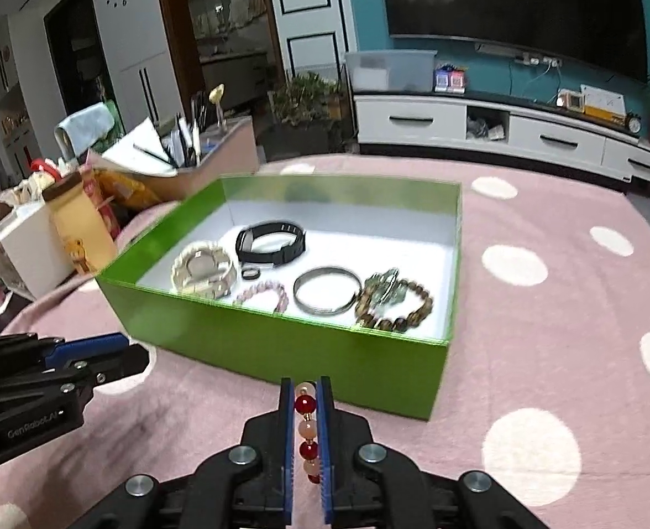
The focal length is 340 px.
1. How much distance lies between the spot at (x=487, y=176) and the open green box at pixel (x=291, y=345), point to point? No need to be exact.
455 millimetres
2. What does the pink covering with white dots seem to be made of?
Soft fabric
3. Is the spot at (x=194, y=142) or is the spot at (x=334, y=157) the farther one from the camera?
the spot at (x=334, y=157)
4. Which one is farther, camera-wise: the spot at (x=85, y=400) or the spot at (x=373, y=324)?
the spot at (x=373, y=324)
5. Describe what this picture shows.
A robot gripper holds a beaded bracelet in front of an open green box of bracelets and other jewelry on a pink polka-dot cloth, with a living room behind.
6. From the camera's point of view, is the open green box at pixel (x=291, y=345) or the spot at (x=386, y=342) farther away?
the open green box at pixel (x=291, y=345)
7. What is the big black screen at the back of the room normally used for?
Watching shows and videos
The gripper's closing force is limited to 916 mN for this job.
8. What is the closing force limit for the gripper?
916 mN
